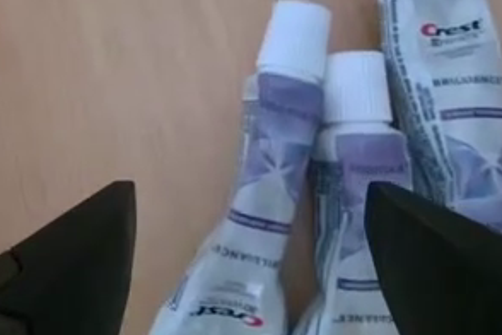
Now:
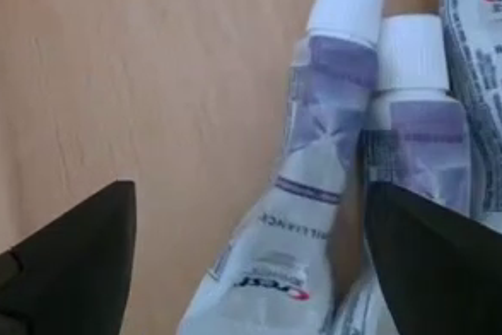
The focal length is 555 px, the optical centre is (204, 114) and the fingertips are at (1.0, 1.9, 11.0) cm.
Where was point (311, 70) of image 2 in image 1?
[261, 107]
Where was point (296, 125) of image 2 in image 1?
[248, 158]
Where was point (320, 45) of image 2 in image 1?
[268, 83]
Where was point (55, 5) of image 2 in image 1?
[14, 41]
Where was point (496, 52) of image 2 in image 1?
[434, 85]
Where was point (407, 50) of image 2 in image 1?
[351, 85]
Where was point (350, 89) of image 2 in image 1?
[298, 124]
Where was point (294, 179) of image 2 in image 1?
[245, 212]
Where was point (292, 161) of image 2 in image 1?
[243, 194]
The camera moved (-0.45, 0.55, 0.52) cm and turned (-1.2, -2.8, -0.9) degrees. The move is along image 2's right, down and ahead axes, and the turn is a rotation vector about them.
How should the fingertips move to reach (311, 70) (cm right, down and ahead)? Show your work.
Match in image 1: (261, 107)
Lens distortion: small
Without the rotation = (261, 107) rotated by (1.2, 2.8, 0.9) degrees = (289, 96)
Parallax in y = 96 - 70 = 26 px
Pixels from centre = 96 - 114 = -18 px
Depth = (focal length · move down - pixels from centre · move ahead) / parallax = (555 · 0.55 - (-18) · 0.52) / 26 = (305.25 - (-9.36)) / 26 = 314.61 / 26 = 12.1 cm
Right of the camera = (x - centre x) · depth / focal length = (311 - 204) · 12.1 / 555 = 2.3 cm
Down from the camera = (y - centre y) · depth / focal length = (70 - 114) · 12.1 / 555 = -1.0 cm
Offset = (right, down, depth) - fingertips = (2.3, -1.0, 12.1) - (1.0, 1.9, 11.0) = (1.3, -2.9, 1.1) cm
Between the fingers? no
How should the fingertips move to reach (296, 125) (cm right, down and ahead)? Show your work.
Match in image 1: (248, 158)
Lens distortion: small
Without the rotation = (248, 158) rotated by (1.2, 2.8, 0.9) degrees = (275, 147)
Parallax in y = 147 - 125 = 22 px
Pixels from centre = 147 - 114 = 33 px
Depth = (focal length · move down - pixels from centre · move ahead) / parallax = (555 · 0.55 - 33 · 0.52) / 22 = (305.25 - 17.16) / 22 = 288.09 / 22 = 13.1 cm
Right of the camera = (x - centre x) · depth / focal length = (296 - 204) · 13.1 / 555 = 2.2 cm
Down from the camera = (y - centre y) · depth / focal length = (125 - 114) · 13.1 / 555 = 0.3 cm
Offset = (right, down, depth) - fingertips = (2.2, 0.3, 13.1) - (1.0, 1.9, 11.0) = (1.2, -1.6, 2.1) cm
Between the fingers? no
